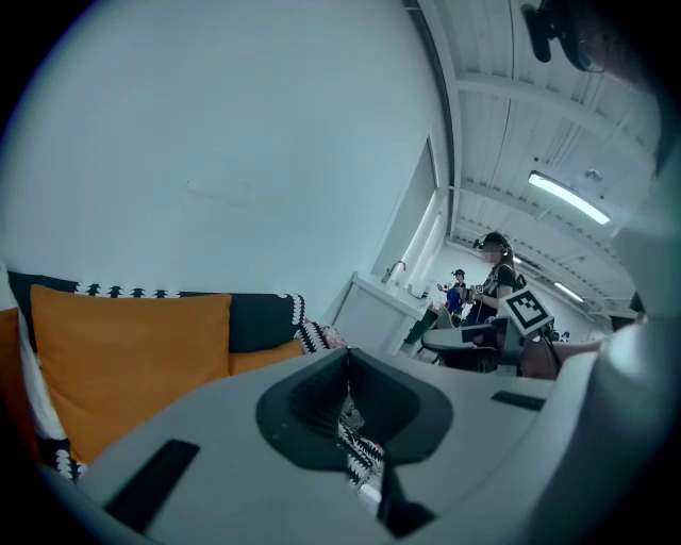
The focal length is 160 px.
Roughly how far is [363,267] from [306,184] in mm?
744

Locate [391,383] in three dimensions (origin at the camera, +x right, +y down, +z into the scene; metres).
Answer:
(0.023, 0.054, 0.066)

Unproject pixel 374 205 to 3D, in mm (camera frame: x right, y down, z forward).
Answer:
(191, -406, 936)

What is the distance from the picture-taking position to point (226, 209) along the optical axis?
15.10 inches

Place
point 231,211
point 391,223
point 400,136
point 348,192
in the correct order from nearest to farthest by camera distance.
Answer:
point 231,211 → point 348,192 → point 400,136 → point 391,223

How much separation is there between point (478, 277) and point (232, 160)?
227.80 inches

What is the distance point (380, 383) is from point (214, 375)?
45.0 centimetres

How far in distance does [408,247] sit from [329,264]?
2.079 metres

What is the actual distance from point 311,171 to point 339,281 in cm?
64.8

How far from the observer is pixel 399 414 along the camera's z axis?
0.058 metres

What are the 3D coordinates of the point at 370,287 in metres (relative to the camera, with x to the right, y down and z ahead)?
(0.182, 0.105, 1.032)

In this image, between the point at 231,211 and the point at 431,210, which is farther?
the point at 431,210

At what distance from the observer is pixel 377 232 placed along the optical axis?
43.46 inches

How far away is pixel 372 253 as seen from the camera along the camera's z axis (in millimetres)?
1191

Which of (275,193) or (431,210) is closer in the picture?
(275,193)

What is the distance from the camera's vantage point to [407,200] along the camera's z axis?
1.704 m

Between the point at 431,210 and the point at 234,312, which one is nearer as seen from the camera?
the point at 234,312

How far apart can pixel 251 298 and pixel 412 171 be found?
4.675 ft

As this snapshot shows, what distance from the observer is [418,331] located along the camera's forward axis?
87.30 inches

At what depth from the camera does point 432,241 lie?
350.3 centimetres

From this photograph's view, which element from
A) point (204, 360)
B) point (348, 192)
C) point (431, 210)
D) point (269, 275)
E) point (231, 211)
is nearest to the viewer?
point (204, 360)

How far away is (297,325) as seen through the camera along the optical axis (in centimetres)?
68.8

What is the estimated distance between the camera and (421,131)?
984 mm
